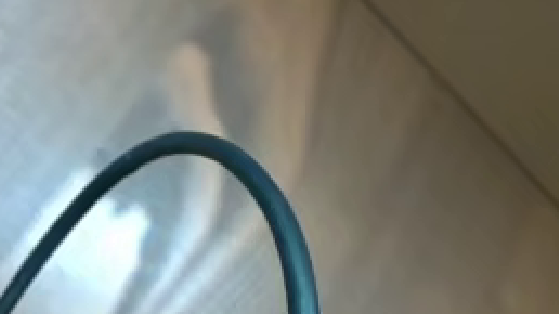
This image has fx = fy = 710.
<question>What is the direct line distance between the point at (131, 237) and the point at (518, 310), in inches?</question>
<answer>around 11.3in</answer>
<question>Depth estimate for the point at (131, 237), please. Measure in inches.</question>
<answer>around 14.3in</answer>
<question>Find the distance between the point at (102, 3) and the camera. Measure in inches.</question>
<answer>around 15.1in</answer>
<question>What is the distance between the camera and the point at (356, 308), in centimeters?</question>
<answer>around 42.3cm</answer>
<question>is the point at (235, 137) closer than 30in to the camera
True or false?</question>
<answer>true</answer>
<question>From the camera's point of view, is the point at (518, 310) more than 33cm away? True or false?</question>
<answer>true</answer>
